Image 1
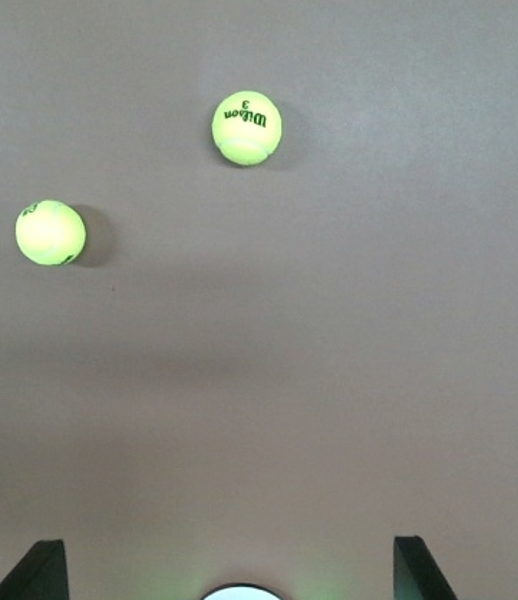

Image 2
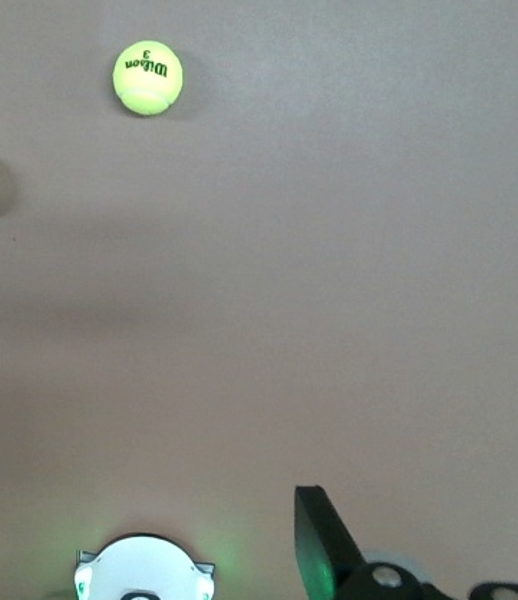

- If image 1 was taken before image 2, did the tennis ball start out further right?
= yes
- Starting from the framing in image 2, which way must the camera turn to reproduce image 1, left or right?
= left
